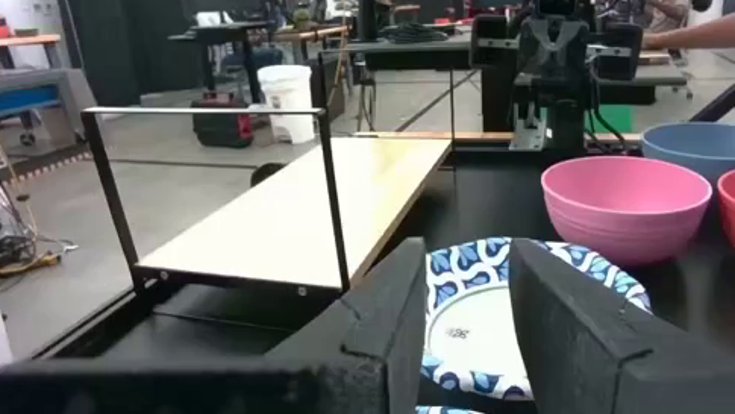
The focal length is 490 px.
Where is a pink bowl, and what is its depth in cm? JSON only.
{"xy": [647, 220], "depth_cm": 39.4}
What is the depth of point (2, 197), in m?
2.918
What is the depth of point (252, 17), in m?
4.510
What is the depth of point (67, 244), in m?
2.545
